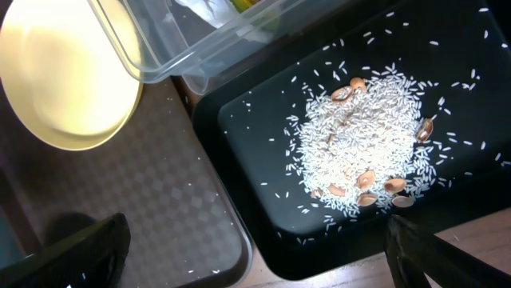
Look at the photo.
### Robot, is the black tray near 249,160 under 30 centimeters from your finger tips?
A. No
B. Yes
B. Yes

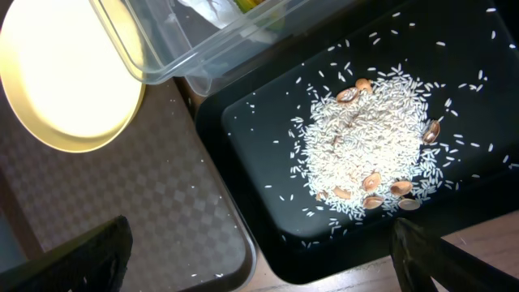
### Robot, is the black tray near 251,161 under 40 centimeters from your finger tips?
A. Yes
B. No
A. Yes

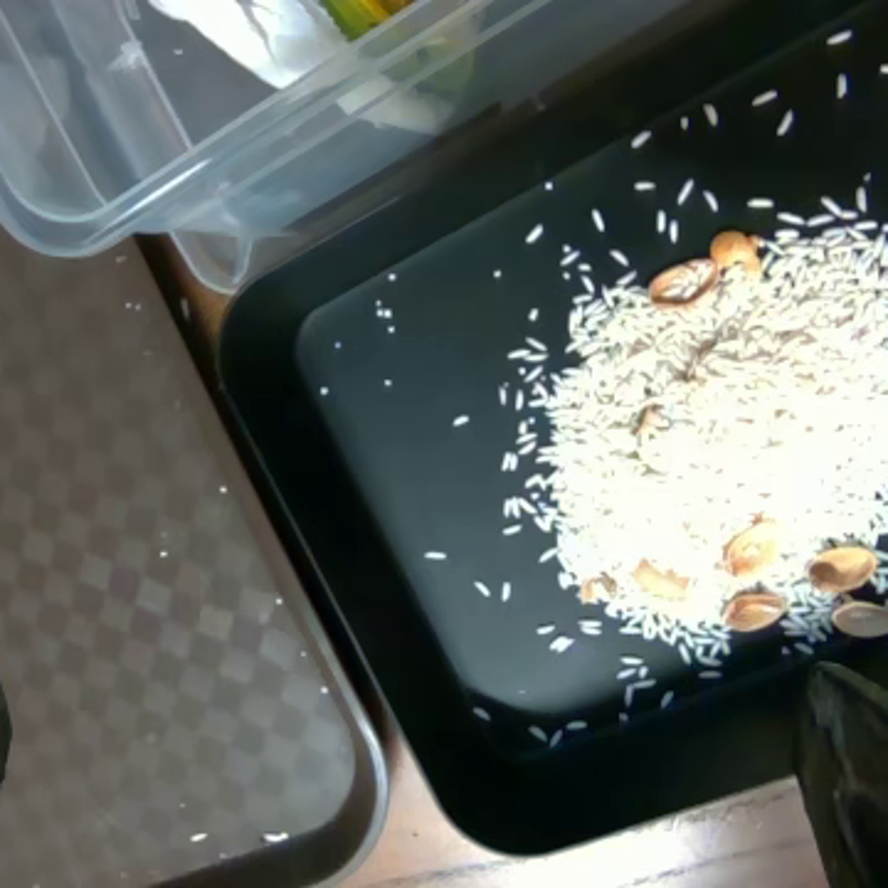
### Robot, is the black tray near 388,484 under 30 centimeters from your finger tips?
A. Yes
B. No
A. Yes

